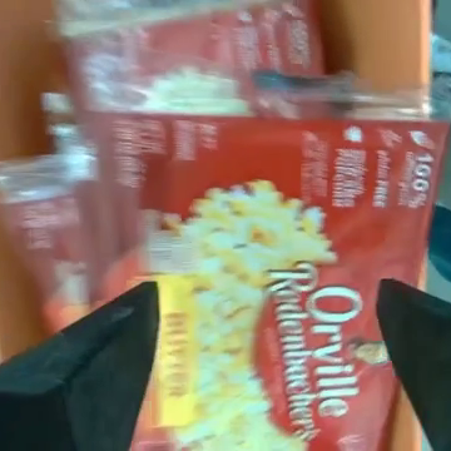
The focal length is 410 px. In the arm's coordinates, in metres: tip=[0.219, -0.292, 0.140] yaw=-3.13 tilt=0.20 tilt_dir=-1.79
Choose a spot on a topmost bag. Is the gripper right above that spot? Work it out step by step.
Topmost bag: at (268, 238)
Going straight down, the gripper lands at: (261, 272)
Error right in the picture ≈ 0.002 m
Error up in the picture ≈ 0.012 m
Picture right, in the arm's axes = (cos(yaw), sin(yaw)) = (cos(-3.13), sin(-3.13)) = (-1.000, -0.012)
Picture up, in the arm's axes = (-sin(yaw), cos(yaw)) = (0.012, -1.000)
Move = error right * picture right + error up * picture up = 0.002 * (-1.000, -0.012) + 0.012 * (0.012, -1.000) = (-0.002, -0.012) m
New position = tip + move = (0.219, -0.292) + (-0.002, -0.012) = (0.217, -0.304) m
Length of the move = sqrt((-0.002)^2 + (-0.012)^2) = 0.012 m
Lined up (within 0.02 m)? 0.012 < 0.02, so yes
